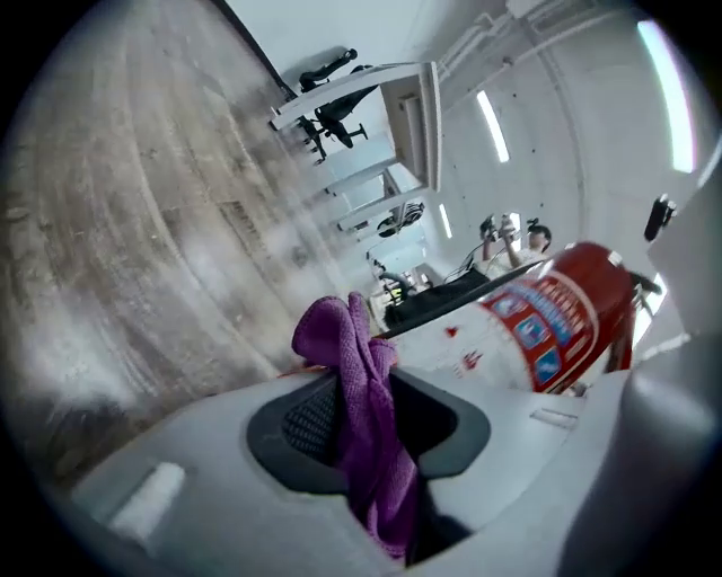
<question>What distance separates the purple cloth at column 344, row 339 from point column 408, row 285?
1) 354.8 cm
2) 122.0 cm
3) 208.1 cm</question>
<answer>1)</answer>
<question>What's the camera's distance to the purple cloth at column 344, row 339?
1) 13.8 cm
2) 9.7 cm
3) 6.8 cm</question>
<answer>2)</answer>
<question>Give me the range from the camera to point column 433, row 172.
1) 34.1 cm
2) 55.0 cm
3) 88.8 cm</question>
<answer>3)</answer>
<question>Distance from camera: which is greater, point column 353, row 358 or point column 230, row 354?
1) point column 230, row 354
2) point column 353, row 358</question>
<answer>1)</answer>
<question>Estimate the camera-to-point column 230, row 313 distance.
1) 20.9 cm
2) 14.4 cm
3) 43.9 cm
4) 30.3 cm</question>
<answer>2)</answer>
